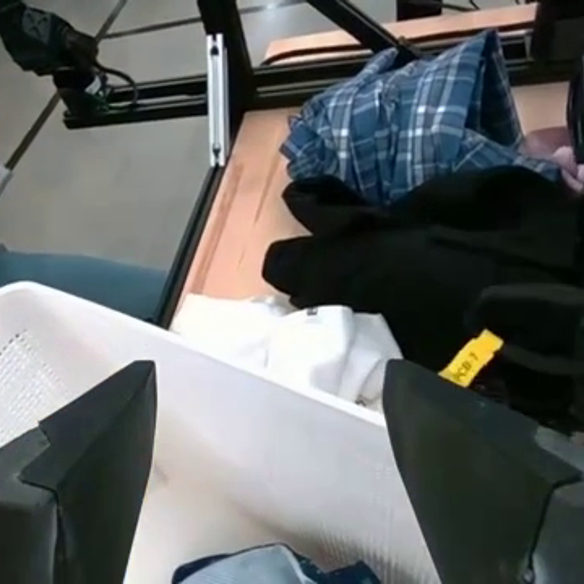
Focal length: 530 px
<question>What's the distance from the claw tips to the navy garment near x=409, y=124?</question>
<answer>38.6cm</answer>
